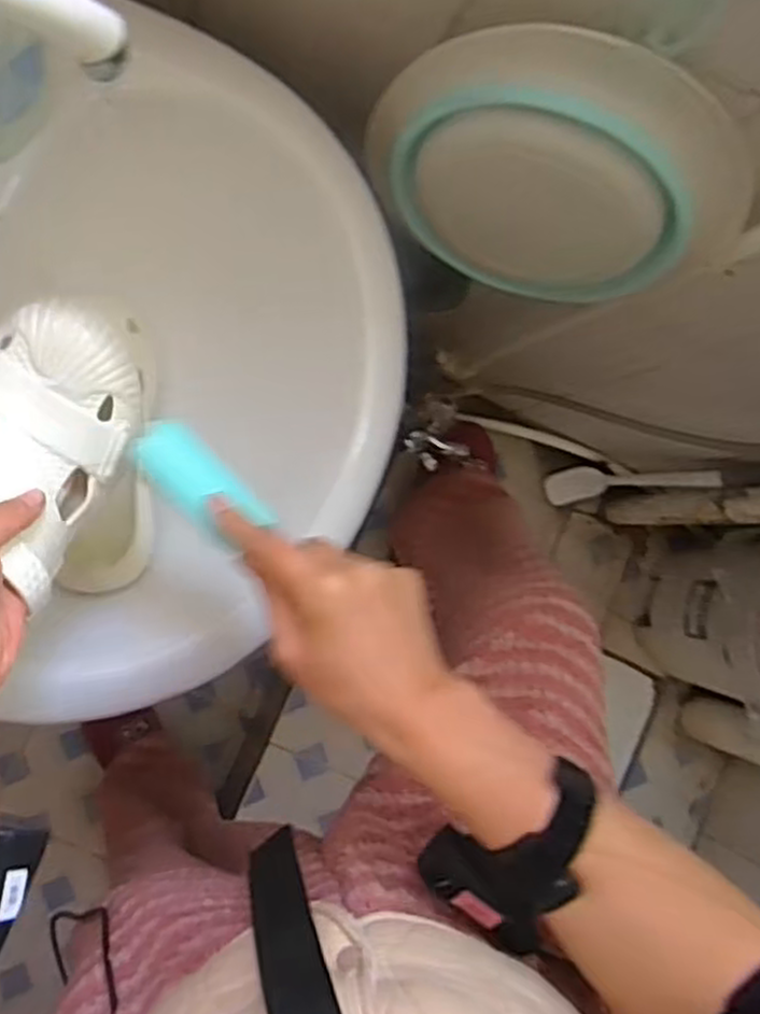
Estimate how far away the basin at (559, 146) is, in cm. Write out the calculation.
Edge pixels: (366, 163), (752, 163)
Real span ≈ 29.9 cm
Span in pixels = 752 - 366 = 386 px
Focal length ≈ 810 px
Distance from the camera = focal length * real span / span in pixels = 810 * 29.9 / 386 = 62.7 cm
